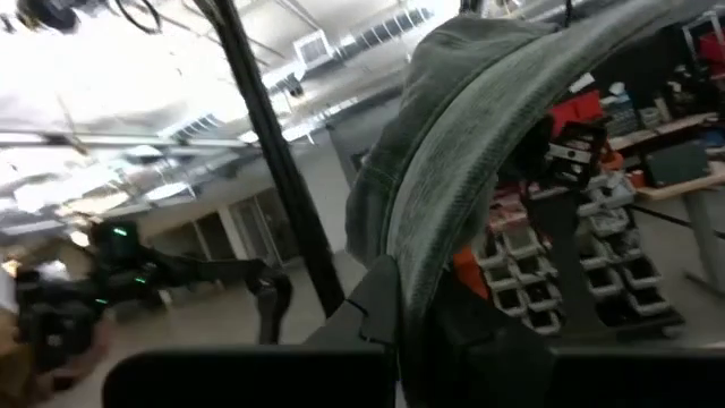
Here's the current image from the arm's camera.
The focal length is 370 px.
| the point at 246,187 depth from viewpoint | 5.06 m |
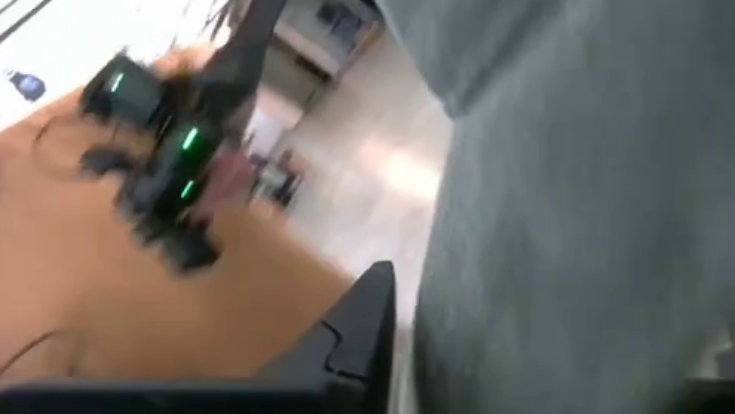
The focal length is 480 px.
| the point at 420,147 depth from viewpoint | 3.59 m |
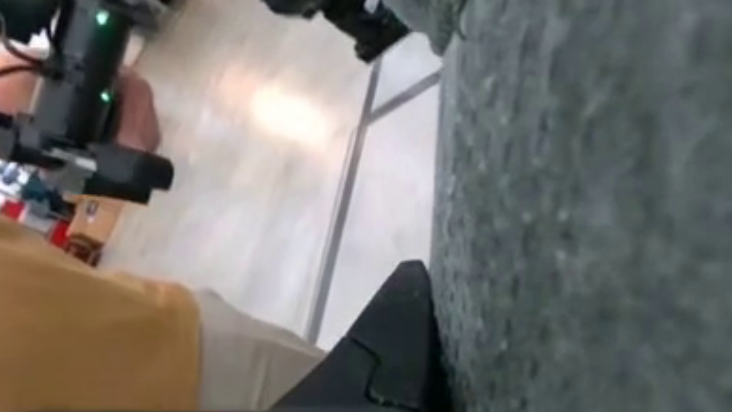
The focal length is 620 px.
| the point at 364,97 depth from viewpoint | 2.67 m |
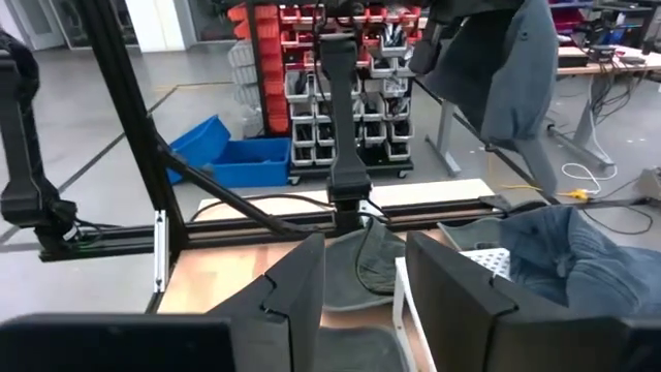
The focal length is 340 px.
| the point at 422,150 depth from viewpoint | 2.85 m |
